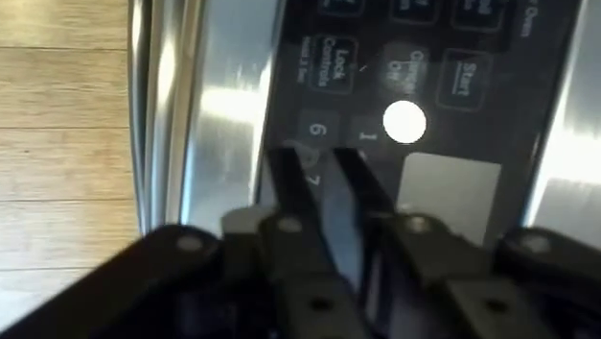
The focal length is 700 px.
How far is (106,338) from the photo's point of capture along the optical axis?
9.6 cm

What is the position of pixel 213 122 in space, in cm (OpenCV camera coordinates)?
(-3.1, -1.7, 25.0)

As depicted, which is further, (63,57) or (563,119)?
(63,57)

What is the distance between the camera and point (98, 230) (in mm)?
1224

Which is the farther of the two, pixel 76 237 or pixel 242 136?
pixel 76 237

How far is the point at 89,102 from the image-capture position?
112.0 cm

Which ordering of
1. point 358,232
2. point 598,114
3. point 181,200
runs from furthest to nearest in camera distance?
1. point 181,200
2. point 598,114
3. point 358,232

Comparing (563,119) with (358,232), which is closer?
(358,232)

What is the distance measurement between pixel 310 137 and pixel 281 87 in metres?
0.021

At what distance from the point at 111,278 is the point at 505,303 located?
0.187 feet

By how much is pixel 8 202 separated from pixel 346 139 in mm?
1039

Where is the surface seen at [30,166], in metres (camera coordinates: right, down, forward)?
(-0.454, -0.003, 1.136)

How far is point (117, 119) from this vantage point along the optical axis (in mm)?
1148

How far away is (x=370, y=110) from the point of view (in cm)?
24.6

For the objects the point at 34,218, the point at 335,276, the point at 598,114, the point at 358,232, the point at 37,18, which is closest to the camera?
the point at 335,276

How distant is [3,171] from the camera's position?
1126mm

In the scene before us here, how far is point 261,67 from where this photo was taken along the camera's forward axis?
9.56 inches

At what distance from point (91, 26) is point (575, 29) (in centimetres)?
95.3

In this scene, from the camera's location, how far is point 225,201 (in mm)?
261

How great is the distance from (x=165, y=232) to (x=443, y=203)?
5.91 inches

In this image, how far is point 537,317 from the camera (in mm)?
103

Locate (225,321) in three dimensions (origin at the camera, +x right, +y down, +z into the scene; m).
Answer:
(-0.013, 0.026, 0.124)

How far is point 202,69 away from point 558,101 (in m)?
0.115
